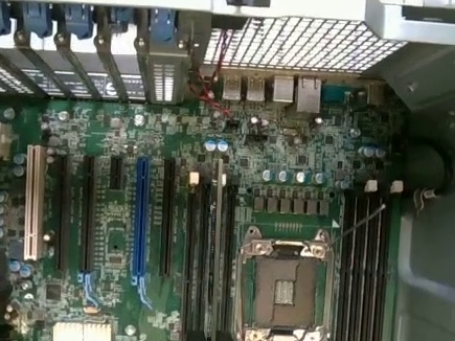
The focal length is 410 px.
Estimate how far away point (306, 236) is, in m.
0.328
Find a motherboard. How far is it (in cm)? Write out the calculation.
Location: (151, 223)
Edges: (5, 256), (396, 235)
Apparent size = sqrt((396 - 5)^2 + (256 - 235)^2) = 392 px
Real size: about 31.1 cm
Depth = focal length * real size / apparent size = 410 * 31.1 / 392 = 32.5 cm
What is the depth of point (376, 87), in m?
0.300
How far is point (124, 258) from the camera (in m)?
0.325
